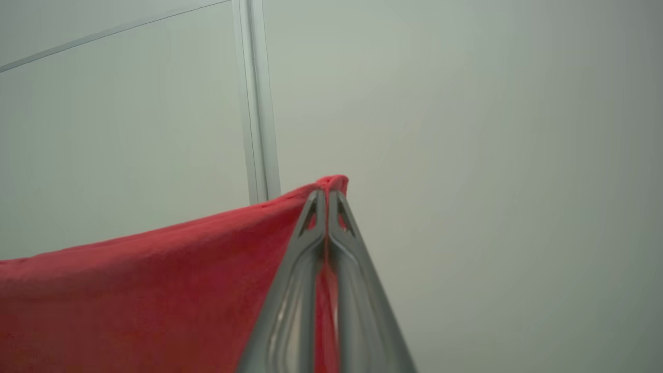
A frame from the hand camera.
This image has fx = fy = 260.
Q: Looking at this photo, would you say pixel x=394, y=252 is nearer to the camera than pixel x=135, y=138?
(A) Yes (B) No
A: A
Q: What's the straight distance from pixel x=306, y=54 over to pixel x=544, y=17?
(A) 24 cm (B) 12 cm (C) 46 cm
A: C
Q: how far is it pixel x=492, y=53 to pixel x=575, y=154
(A) 5 cm (B) 11 cm (C) 23 cm
A: C
Q: Depth order question: does pixel x=492, y=53 come after pixel x=306, y=54 going away from the camera?
(A) No (B) Yes
A: A
Q: From this vantage point, how far off is pixel x=360, y=196?
(A) 51 cm (B) 10 cm (C) 17 cm (D) 29 cm
A: A
Q: Please tell me the depth of pixel x=544, y=17 as seen from the camera.
(A) 32 cm (B) 45 cm (C) 23 cm
A: B
Q: Pixel x=135, y=138 from pixel x=394, y=252, distance?
(A) 246 cm (B) 126 cm (C) 65 cm
A: C
